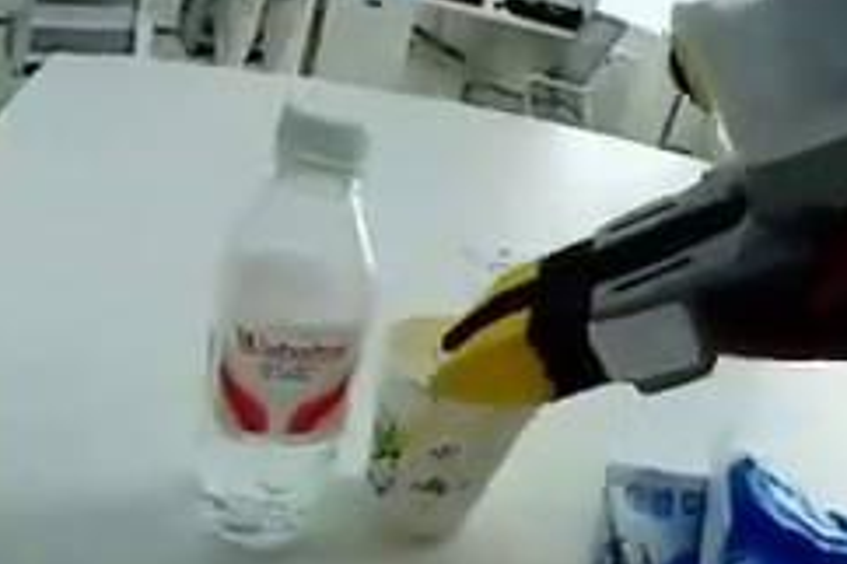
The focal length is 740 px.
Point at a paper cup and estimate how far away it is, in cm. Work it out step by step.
Location: (432, 460)
Edges: (377, 420), (512, 440)
Size in the image = sqrt((512 - 377)**2 + (440 - 420)**2) = 136 px
Real size ~ 5.5 cm
Depth = focal length * real size / size in the image = 740 * 5.5 / 136 = 29.9 cm
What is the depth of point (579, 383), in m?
0.226
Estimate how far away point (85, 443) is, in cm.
32.4
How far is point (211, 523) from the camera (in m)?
0.299
